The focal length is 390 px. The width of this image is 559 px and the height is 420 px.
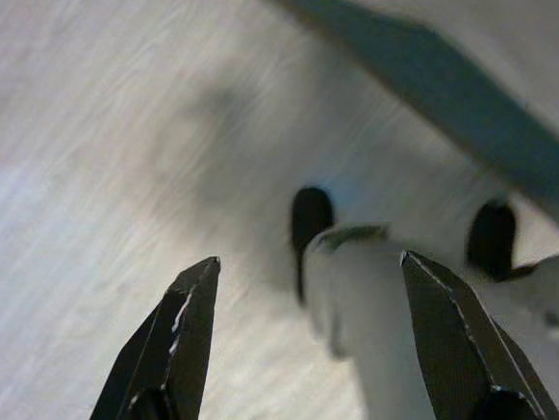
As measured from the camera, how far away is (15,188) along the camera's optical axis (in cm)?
62.1

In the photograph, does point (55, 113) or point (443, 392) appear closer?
point (443, 392)

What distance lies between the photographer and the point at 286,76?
23.46 inches

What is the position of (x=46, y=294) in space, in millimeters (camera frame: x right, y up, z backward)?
(-376, -136, -631)

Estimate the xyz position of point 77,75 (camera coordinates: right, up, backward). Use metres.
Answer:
(-0.315, 0.209, -0.605)

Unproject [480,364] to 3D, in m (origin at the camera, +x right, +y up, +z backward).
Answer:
(0.037, -0.028, -0.071)

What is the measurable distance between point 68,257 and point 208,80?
1.173 ft

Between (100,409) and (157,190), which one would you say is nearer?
(100,409)

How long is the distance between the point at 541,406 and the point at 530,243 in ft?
2.172

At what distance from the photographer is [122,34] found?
0.598 m

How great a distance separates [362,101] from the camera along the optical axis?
1.974 feet

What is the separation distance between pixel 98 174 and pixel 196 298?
589 mm

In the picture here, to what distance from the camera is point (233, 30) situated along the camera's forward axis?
59.2cm

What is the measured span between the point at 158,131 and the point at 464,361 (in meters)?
0.594

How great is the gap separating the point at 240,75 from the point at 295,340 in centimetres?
42.4

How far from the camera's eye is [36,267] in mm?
628

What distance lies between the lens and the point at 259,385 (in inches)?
25.19

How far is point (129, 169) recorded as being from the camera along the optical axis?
61.0cm

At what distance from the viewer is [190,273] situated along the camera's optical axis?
0.332ft

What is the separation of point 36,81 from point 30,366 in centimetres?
46.0

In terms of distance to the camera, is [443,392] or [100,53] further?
[100,53]
